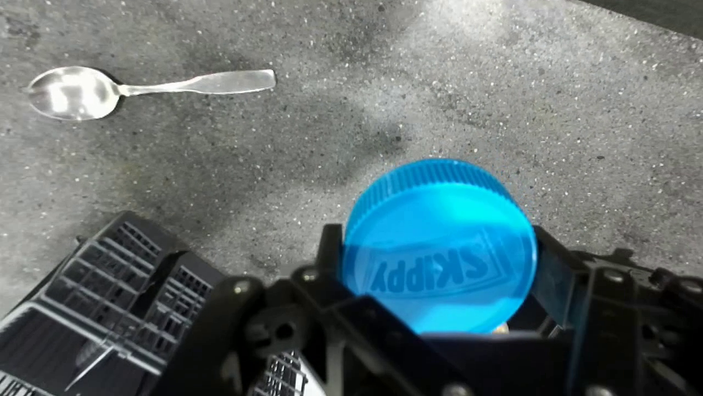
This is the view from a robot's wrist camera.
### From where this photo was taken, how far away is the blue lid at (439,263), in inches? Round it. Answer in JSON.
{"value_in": 6}

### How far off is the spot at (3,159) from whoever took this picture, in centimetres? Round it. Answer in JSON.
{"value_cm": 32}

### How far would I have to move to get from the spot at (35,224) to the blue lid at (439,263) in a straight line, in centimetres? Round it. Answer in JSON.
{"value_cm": 37}

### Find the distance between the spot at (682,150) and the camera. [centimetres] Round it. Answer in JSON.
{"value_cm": 34}

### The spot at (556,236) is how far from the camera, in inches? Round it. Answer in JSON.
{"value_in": 15}

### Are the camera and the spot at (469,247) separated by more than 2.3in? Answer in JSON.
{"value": true}

